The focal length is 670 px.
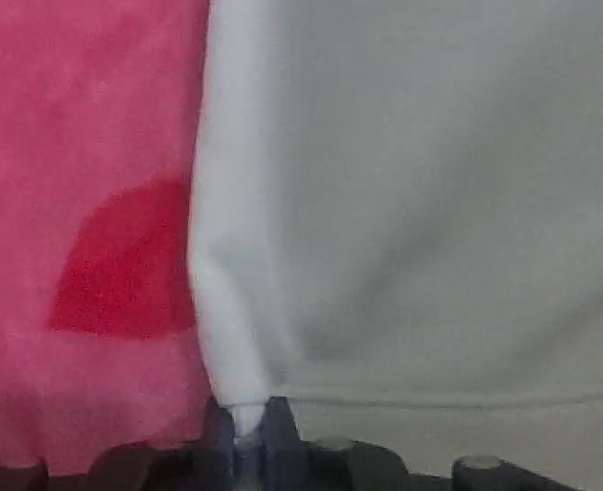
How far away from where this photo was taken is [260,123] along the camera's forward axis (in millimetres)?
164

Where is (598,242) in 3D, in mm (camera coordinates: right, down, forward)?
(84, -1, 179)

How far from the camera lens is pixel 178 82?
0.556 ft

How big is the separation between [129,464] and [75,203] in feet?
0.275

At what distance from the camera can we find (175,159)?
0.539ft

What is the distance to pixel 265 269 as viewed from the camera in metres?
0.159

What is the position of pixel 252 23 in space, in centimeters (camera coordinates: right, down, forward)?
(-1.2, -5.6, 16.6)

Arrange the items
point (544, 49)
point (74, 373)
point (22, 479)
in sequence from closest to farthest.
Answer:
point (22, 479), point (74, 373), point (544, 49)

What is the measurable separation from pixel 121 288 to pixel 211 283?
0.082 ft

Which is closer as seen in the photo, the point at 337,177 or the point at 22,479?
the point at 22,479

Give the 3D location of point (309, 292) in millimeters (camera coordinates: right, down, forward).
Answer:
(2, 11, 164)

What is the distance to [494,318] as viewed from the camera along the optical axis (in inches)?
6.71

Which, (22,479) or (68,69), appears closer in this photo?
(22,479)

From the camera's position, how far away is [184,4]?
0.175m

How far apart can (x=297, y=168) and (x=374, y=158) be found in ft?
0.066

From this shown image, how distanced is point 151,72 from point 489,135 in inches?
3.60

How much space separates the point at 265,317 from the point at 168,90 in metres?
0.063

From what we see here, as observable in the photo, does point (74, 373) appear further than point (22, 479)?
Yes

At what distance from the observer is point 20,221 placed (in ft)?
0.514

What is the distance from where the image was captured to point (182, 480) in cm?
9.7

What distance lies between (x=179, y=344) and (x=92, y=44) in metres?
0.082

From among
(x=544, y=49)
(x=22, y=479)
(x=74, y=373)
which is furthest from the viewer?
(x=544, y=49)

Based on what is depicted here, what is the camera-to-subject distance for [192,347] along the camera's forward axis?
15.9 cm
